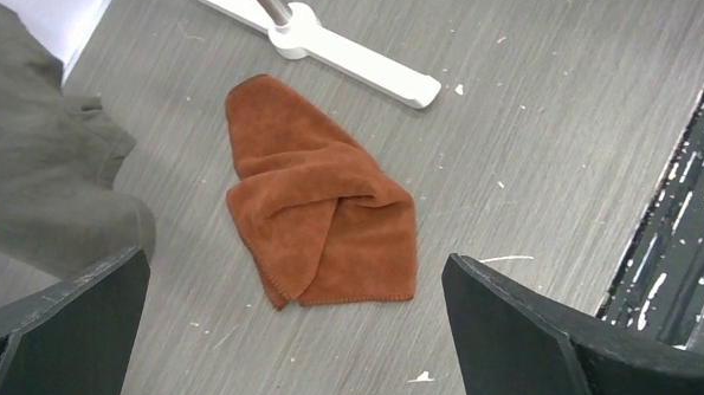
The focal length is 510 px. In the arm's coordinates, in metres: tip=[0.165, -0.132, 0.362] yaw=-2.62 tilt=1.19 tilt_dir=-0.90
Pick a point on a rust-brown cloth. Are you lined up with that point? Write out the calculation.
Rust-brown cloth: pixel (323, 214)
Going straight down, the gripper lands at: (433, 326)
Error right in the image ≈ -0.090 m
Error up in the image ≈ 0.105 m
Image right, in the arm's axes = (cos(yaw), sin(yaw)) = (cos(-2.62), sin(-2.62)) = (-0.867, -0.498)
Image up, in the arm's axes = (-sin(yaw), cos(yaw)) = (0.498, -0.867)
Move = error right × image right + error up × image up = -0.090 × (-0.867, -0.498) + 0.105 × (0.498, -0.867) = (0.130, -0.046) m
Goal = tip + move = (0.165, -0.132) + (0.130, -0.046) = (0.295, -0.178) m
Length of the move = √(0.130² + (-0.046)²) = 0.138 m
Lined up (within 0.02 m)? 0.138 ≥ 0.02, so no
